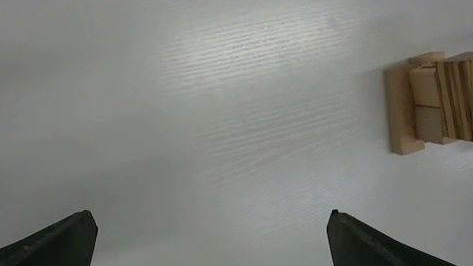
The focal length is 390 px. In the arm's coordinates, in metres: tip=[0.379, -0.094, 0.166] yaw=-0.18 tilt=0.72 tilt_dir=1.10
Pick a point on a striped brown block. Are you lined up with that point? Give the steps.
Striped brown block: at (469, 76)
Spot straight below the gripper: (166, 159)
Gap right in the image ~ 0.202 m
Gap up in the image ~ 0.060 m
Image right, in the arm's axes = (cos(yaw), sin(yaw)) = (cos(-0.18), sin(-0.18)) = (0.984, -0.179)
Image up, in the arm's axes = (-sin(yaw), cos(yaw)) = (0.179, 0.984)
Move = gap right * image right + gap up * image up = 0.202 * (0.984, -0.179) + 0.060 * (0.179, 0.984) = (0.210, 0.023) m
New position = tip + move = (0.379, -0.094) + (0.210, 0.023) = (0.589, -0.071) m
Distance to move = sqrt(0.210**2 + 0.023**2) = 0.211 m
Lined up (within 0.02 m)? 0.211 >= 0.02, so no
